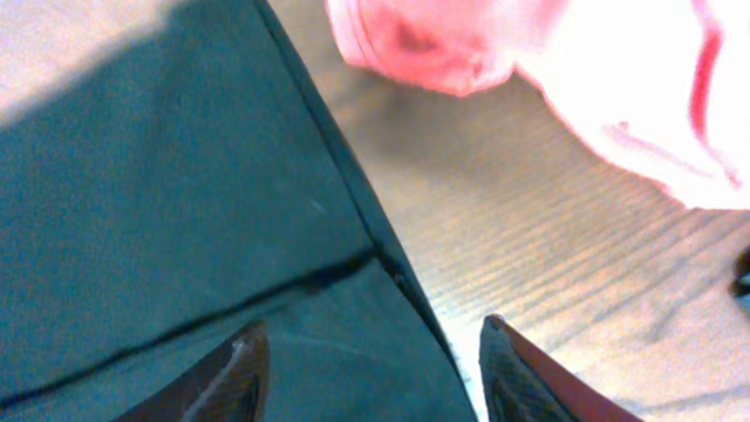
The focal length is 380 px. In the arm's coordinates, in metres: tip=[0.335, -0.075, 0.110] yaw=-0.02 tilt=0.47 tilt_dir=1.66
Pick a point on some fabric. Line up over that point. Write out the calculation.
Fabric: pixel (636, 65)
Going straight down, the gripper lands at: (383, 277)
Gap right in the picture ≈ 0.121 m
Gap up in the picture ≈ 0.106 m
Picture right, in the arm's axes = (cos(yaw), sin(yaw)) = (cos(-0.02), sin(-0.02)) = (1.000, -0.020)
Picture up, in the arm's axes = (-sin(yaw), cos(yaw)) = (0.020, 1.000)
Move = gap right * picture right + gap up * picture up = 0.121 * (1.000, -0.020) + 0.106 * (0.020, 1.000) = (0.123, 0.104) m
Target = tip + move = (0.335, -0.075) + (0.123, 0.104) = (0.458, 0.029) m
Length of the move = sqrt(0.123^2 + 0.104^2) = 0.161 m
Lined up already (within 0.02 m)? 0.161 >= 0.02, so no
